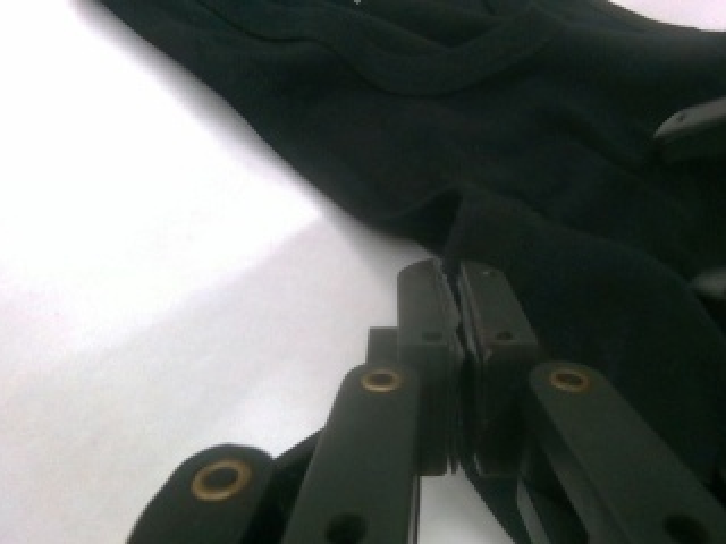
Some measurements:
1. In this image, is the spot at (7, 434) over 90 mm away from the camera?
Yep.
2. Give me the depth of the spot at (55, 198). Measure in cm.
About 16.4 cm from the camera.
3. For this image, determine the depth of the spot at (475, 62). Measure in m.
Around 0.209 m.
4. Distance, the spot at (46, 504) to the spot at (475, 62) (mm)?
Estimated: 213 mm.
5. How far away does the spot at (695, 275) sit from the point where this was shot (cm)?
The depth is 17.9 cm.
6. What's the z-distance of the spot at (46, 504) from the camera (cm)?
The depth is 13.1 cm.
